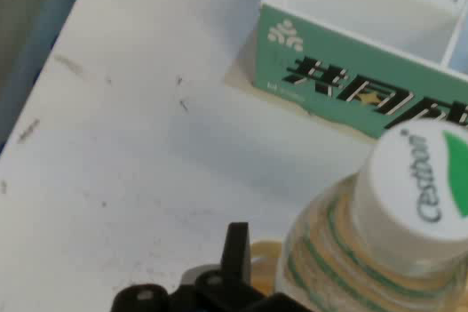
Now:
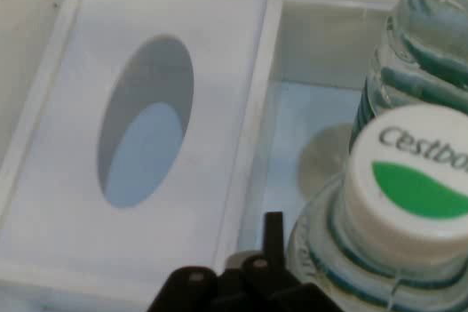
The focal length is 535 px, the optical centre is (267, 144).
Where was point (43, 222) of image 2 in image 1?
out of view
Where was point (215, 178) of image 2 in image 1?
out of view
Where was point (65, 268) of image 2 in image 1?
out of view
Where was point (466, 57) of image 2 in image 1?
out of view
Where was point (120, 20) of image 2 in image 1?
out of view
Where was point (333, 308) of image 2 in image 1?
on the gripper
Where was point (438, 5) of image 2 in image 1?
out of view
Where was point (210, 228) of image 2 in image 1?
out of view
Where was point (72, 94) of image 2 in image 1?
out of view
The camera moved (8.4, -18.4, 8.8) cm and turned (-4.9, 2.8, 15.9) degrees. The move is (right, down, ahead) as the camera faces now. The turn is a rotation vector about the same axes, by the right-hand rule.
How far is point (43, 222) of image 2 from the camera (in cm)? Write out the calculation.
In image 1: out of view, so can't triangulate
Depth ≈ 22.4 cm
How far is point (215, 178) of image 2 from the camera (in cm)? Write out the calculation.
In image 1: out of view, so can't triangulate
Depth ≈ 23.0 cm
